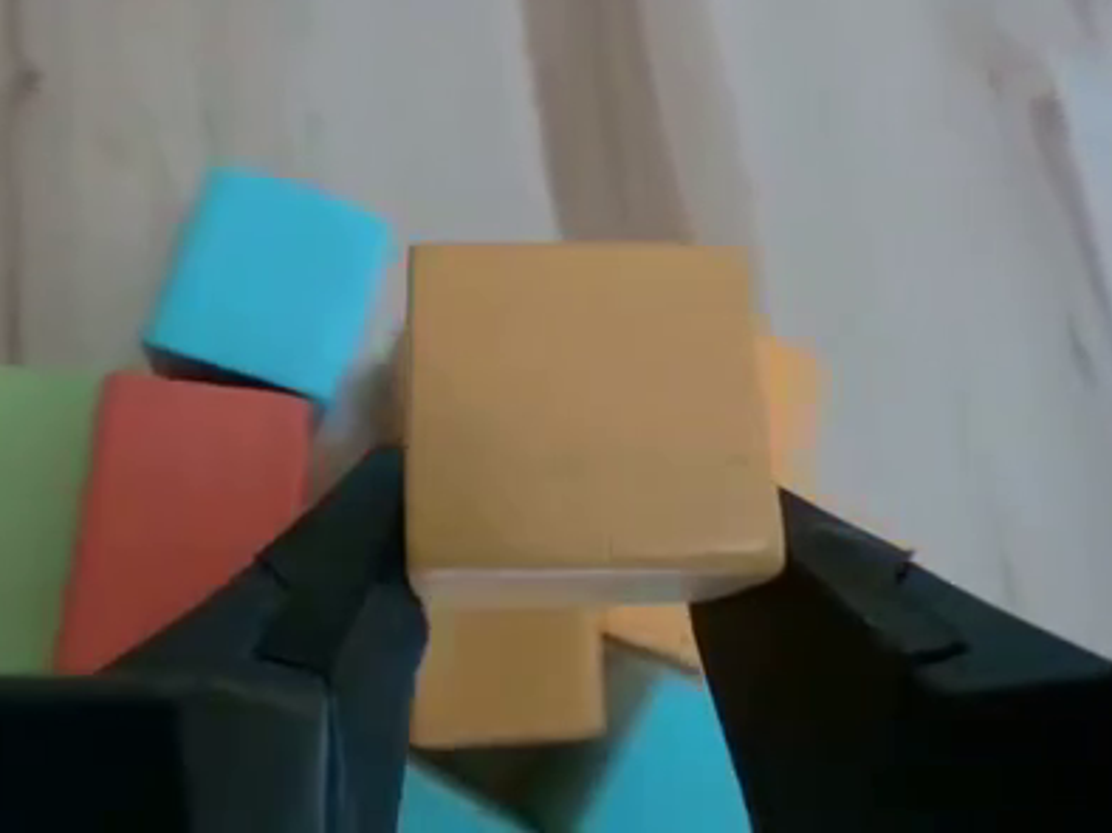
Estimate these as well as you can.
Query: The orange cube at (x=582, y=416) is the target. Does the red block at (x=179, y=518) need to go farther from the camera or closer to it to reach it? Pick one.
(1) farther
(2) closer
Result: 2
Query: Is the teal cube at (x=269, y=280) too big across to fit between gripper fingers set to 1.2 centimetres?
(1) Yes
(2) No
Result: 1
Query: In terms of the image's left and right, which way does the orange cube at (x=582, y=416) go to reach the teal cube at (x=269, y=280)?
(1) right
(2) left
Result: 2
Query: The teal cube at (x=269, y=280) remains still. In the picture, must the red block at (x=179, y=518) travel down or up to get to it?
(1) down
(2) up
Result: 2
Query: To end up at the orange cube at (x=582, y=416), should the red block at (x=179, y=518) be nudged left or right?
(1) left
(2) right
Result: 2
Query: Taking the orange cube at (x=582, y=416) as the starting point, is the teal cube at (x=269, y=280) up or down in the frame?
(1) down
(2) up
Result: 2
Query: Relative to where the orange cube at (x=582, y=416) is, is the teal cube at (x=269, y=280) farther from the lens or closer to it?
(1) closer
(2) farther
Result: 2
